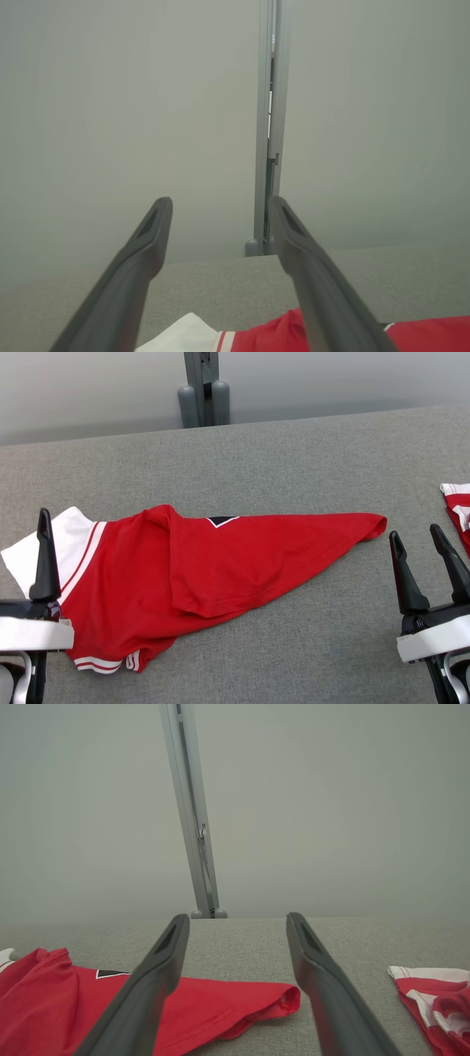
larger camera distance pixel (468, 231) or the garment at (450, 332) - Pixel (468, 231)
larger camera distance pixel (409, 313) or pixel (48, 132) - Pixel (48, 132)
spatial distance the garment at (450, 332) to pixel (409, 313) - 5.1 centimetres
pixel (28, 204) observed depth - 62.6 centimetres
point-to-point distance pixel (28, 204)–pixel (468, 231) - 139.2 centimetres
Distance (pixel (94, 184), pixel (278, 93)) - 54.9 centimetres
